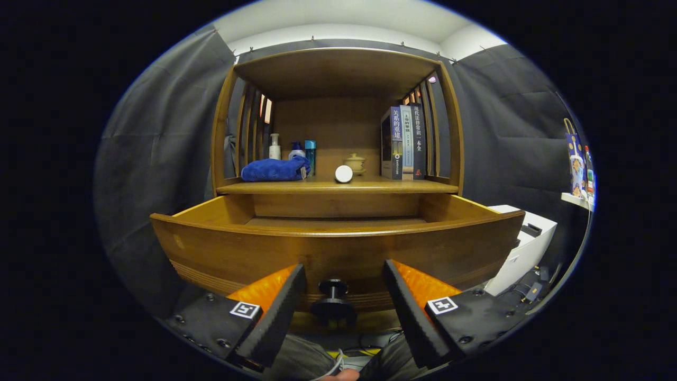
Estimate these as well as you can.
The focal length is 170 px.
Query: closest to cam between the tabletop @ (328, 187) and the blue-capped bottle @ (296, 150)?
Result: tabletop
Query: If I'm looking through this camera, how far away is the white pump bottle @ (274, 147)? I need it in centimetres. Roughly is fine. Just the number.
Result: 62
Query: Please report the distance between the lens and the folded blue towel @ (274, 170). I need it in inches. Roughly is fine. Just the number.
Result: 18
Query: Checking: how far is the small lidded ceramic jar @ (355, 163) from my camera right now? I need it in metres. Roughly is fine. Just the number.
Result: 0.62
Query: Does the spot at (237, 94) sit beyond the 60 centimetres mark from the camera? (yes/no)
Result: yes
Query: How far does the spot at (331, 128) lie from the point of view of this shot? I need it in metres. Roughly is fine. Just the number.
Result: 0.67
